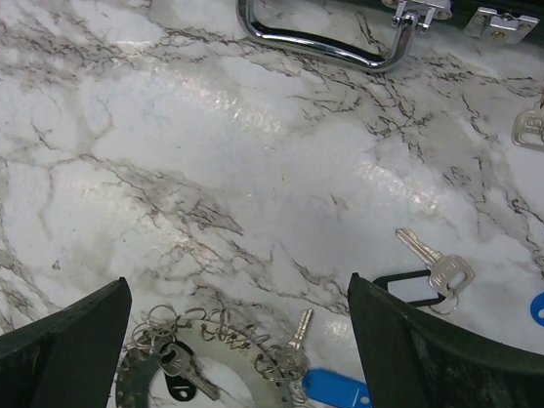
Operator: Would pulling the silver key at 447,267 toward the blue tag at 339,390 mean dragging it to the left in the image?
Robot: Yes
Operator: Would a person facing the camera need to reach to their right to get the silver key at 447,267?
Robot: No
